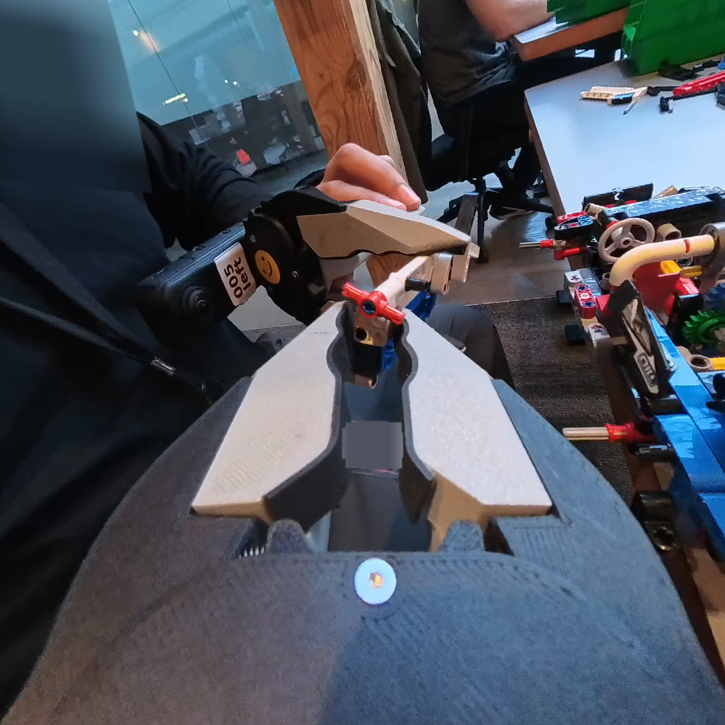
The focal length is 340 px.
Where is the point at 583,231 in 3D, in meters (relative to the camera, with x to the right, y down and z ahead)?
(0.152, -0.092, 0.227)

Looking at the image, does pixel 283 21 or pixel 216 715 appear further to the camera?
pixel 283 21

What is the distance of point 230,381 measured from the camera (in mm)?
316

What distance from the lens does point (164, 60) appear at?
3439mm

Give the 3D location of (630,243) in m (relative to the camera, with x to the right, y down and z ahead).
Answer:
(0.135, -0.061, 0.165)

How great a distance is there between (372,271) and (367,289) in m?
1.06

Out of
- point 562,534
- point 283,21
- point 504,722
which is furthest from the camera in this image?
point 283,21

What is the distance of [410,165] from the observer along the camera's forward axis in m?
1.27

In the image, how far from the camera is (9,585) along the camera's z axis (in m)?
0.19

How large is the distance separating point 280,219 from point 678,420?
21.2 centimetres

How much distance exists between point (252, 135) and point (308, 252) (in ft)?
15.51

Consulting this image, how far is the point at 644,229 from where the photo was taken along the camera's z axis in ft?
0.53

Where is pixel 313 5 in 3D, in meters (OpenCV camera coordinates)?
(-0.114, -0.843, 0.766)

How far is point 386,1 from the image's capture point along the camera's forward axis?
1069 mm

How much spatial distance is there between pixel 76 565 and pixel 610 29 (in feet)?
3.54

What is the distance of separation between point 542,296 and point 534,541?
135.9cm

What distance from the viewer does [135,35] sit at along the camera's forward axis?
3.31 metres

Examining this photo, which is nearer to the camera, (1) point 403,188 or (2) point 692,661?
(2) point 692,661

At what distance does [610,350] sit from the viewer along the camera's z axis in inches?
6.71

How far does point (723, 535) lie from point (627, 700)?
2.63 inches

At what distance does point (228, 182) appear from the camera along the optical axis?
404mm

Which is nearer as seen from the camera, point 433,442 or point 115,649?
point 115,649

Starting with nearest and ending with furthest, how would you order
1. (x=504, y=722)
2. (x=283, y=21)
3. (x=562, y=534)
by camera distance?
(x=504, y=722) → (x=562, y=534) → (x=283, y=21)
